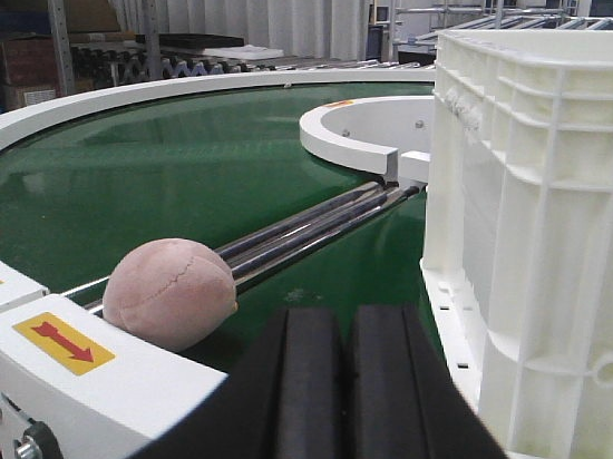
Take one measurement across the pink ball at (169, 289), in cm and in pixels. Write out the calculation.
Physical span: about 8.3 cm
Opposite edges: (118, 264), (226, 318)
Span in pixels = sqrt((226 - 118)^2 + (318 - 264)^2) = 121 px
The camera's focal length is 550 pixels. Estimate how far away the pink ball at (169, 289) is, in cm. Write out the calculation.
Depth = focal length * physical span / span in pixels = 550 * 8.3 / 121 = 37.7 cm
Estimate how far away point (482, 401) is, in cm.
28.5
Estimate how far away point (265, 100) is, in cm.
136.7
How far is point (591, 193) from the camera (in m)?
0.225
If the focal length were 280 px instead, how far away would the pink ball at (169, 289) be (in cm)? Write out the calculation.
Depth = focal length * physical span / span in pixels = 280 * 8.3 / 121 = 19.2 cm
